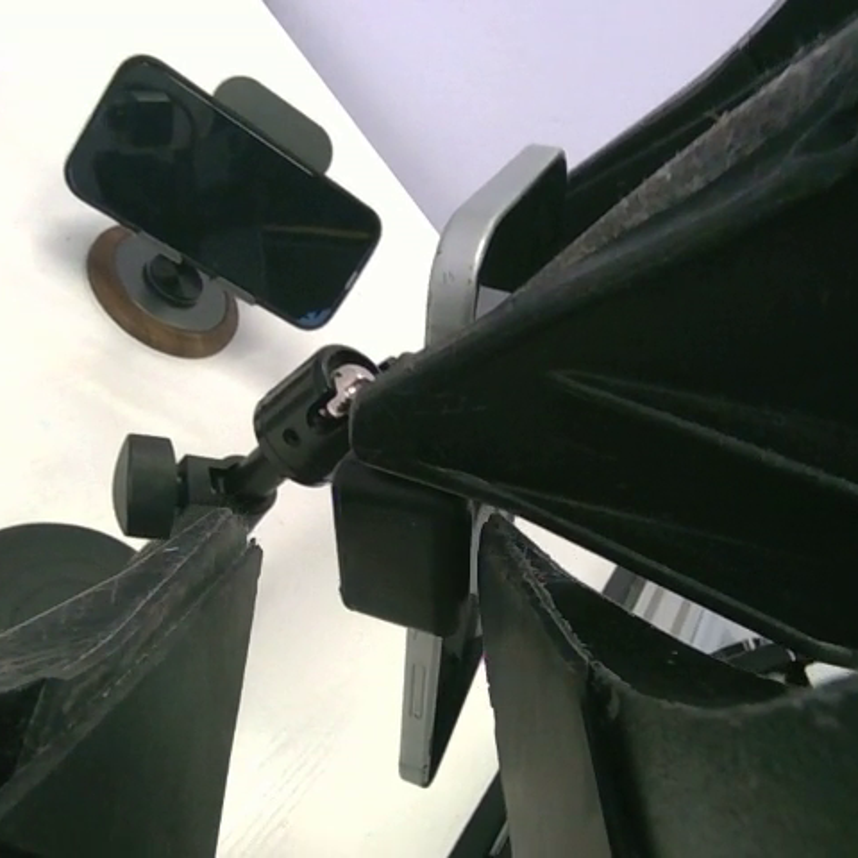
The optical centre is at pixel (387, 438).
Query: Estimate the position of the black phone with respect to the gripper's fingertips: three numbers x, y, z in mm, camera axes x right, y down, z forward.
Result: -99, -147, 225
